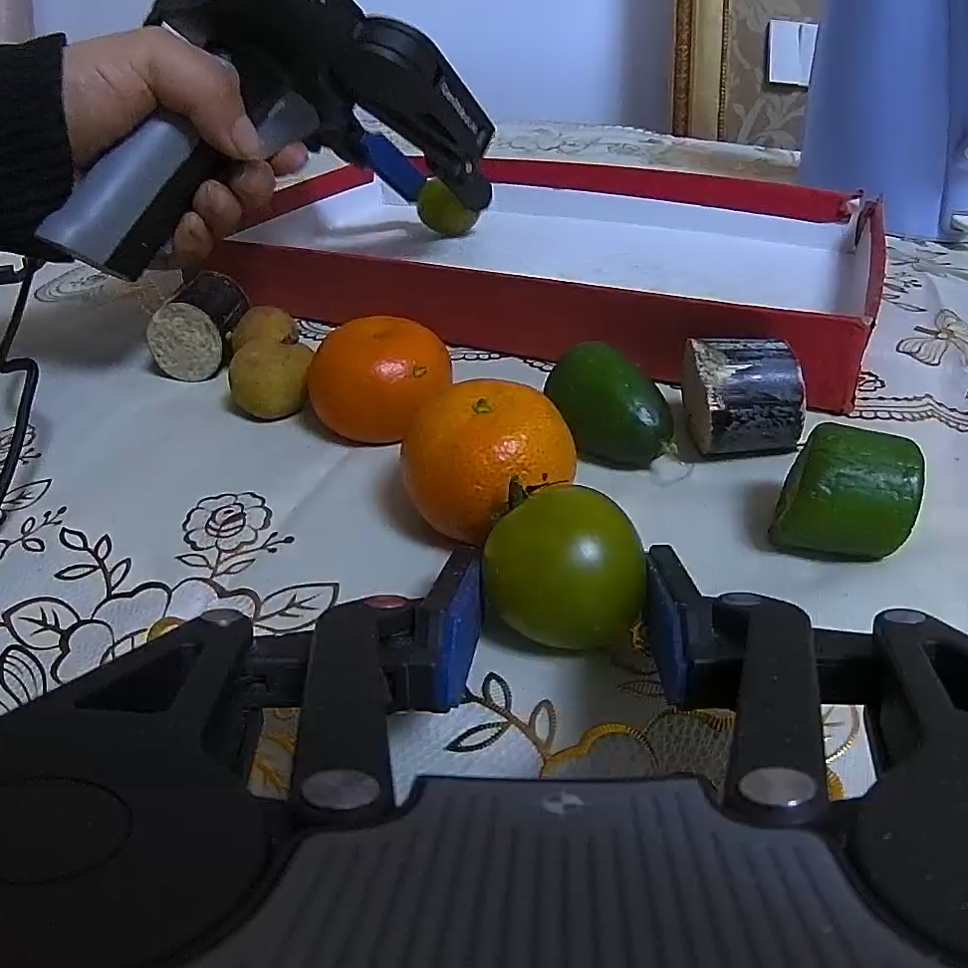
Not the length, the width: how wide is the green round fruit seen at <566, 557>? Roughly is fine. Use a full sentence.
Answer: The green round fruit seen at <566, 557> is approximately 1 inch in width.
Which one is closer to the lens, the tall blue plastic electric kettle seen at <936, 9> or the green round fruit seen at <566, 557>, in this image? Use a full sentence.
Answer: Of the tall blue plastic electric kettle seen at <936, 9> and the green round fruit seen at <566, 557>, the lower depth value goes to the green round fruit.
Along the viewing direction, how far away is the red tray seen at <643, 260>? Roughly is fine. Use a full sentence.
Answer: From the lens, the red tray seen at <643, 260> is about 15 inches away.
